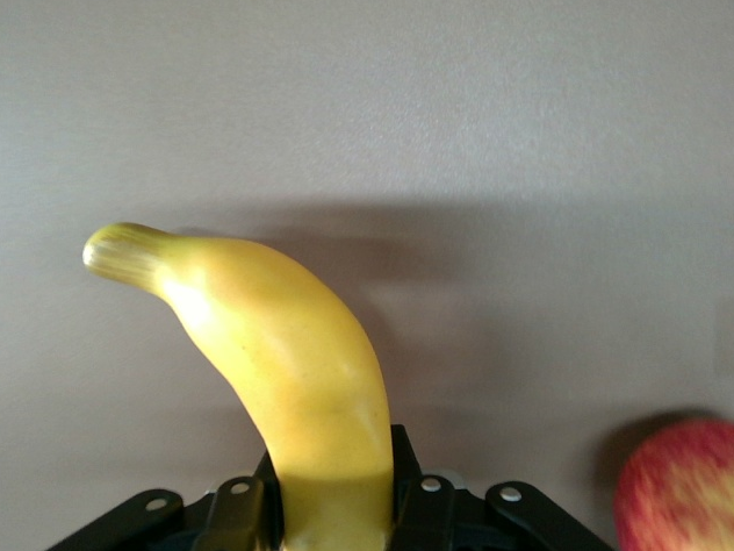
Tell me whether pixel (330,435) is closer to the camera than pixel (531,471).

Yes

Tell me whether the red-yellow apple seen at (682,489) is closer to the camera than pixel (623,383).

Yes

Tell me whether the banana seen at (300,367) is closer to the camera than pixel (619,323).

Yes

Tell me whether pixel (616,340) is closer to the camera than pixel (85,516).

Yes

What distance separates pixel (493,205) from the camera in inches? Round it. Say it as you would aloud.

Six inches

How far is the banana seen at (300,367) from the red-yellow apple seen at (682,489) in inches? Round it. Say it as you would aloud.

Five inches

